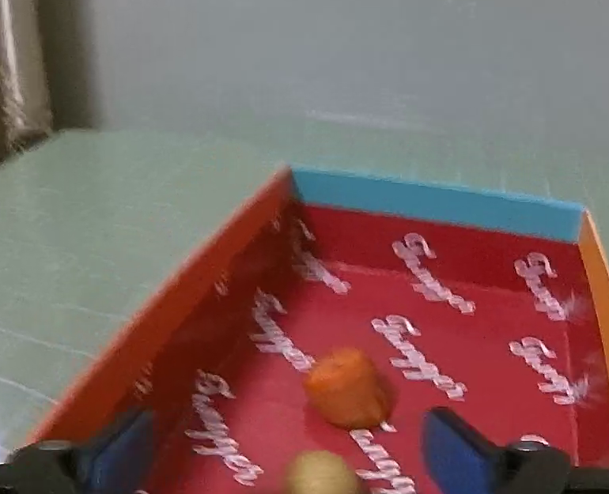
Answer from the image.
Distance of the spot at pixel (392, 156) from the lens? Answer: Looks like 52.0 centimeters.
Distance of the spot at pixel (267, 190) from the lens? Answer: Looks like 29.6 centimeters.
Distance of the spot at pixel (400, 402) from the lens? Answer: Looks like 23.7 centimeters.
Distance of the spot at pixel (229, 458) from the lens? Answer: Looks like 20.9 centimeters.
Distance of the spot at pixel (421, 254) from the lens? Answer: Looks like 31.8 centimeters.
